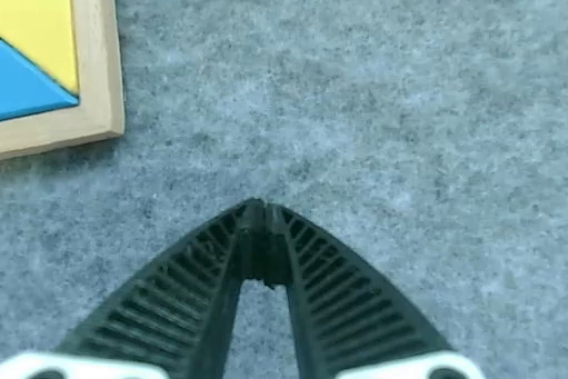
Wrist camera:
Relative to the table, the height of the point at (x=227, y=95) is 0.0cm.
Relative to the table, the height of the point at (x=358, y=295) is 4.3cm.
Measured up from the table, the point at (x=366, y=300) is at 4.4cm.
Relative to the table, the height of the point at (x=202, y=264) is 3.7cm.
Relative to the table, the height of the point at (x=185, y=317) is 5.2cm.
